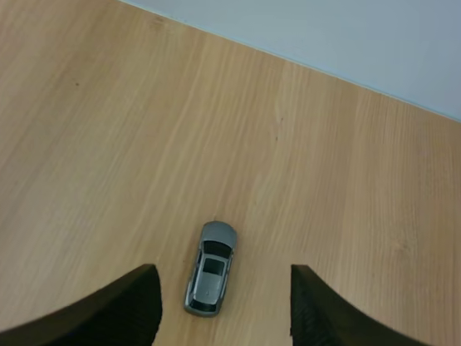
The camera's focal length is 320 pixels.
the car how wide approx. 0.024 meters
The car: how long? approx. 0.067 meters
please estimate depth for the car approx. 0.216 meters
